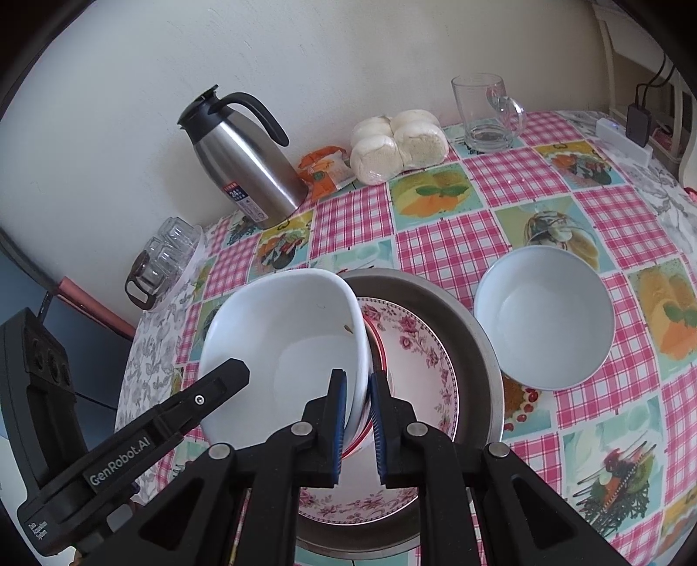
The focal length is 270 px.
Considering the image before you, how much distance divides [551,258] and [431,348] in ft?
0.41

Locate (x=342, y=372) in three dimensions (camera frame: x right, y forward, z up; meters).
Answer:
(-0.005, 0.118, -0.030)

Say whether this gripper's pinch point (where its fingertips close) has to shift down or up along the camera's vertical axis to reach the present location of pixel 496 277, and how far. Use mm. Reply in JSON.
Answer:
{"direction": "up", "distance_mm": 59}

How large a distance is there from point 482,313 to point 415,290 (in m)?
0.05

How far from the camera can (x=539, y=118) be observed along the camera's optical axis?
309 mm

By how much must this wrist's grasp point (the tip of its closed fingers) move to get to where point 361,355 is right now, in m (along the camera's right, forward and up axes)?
(0.002, -0.014, 0.015)

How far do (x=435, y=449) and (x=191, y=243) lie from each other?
0.70m

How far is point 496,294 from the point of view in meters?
0.19

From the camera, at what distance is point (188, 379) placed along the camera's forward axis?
0.37m

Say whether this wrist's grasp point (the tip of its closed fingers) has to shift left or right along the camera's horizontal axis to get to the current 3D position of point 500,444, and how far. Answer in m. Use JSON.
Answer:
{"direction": "right", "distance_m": 0.045}

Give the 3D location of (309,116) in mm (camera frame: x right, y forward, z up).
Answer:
(-86, 423, 375)

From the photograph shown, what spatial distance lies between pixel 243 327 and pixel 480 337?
0.518 feet

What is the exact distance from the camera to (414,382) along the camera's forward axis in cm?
19.1

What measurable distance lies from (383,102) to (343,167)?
0.18 metres

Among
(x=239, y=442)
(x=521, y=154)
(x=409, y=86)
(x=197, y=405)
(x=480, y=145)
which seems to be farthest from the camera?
(x=409, y=86)

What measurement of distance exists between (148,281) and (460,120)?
823 mm

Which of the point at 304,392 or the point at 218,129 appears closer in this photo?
the point at 304,392

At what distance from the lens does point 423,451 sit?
0.07 metres

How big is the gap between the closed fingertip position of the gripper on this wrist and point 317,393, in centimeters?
4.2

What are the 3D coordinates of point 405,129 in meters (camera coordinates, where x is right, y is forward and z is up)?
(0.073, 0.312, 0.250)

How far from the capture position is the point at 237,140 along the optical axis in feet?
1.09

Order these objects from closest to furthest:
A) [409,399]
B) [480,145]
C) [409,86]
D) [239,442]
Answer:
[239,442]
[409,399]
[480,145]
[409,86]

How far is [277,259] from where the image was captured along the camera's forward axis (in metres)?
0.40

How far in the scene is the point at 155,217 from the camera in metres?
0.60

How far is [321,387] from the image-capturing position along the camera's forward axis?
0.16 metres

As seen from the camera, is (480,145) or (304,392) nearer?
(304,392)

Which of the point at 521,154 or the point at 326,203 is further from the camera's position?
the point at 326,203
